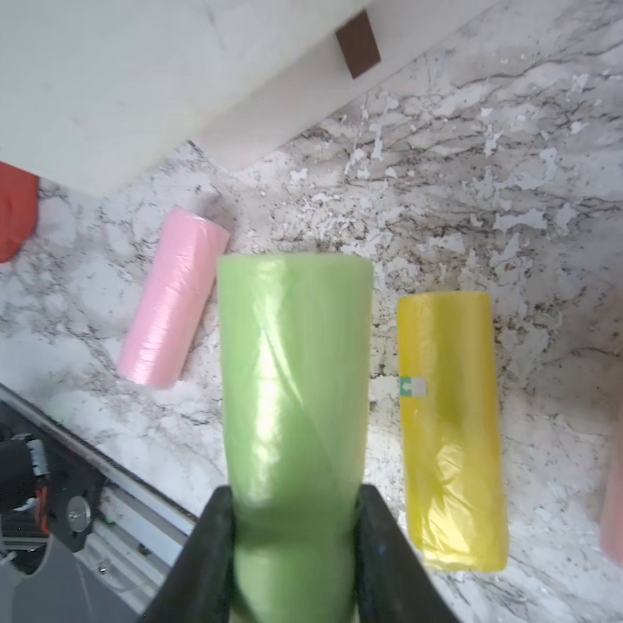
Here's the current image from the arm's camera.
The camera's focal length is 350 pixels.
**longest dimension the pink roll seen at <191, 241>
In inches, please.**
5.0 inches

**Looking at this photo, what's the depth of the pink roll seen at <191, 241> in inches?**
10.4 inches

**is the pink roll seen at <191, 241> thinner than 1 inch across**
nope

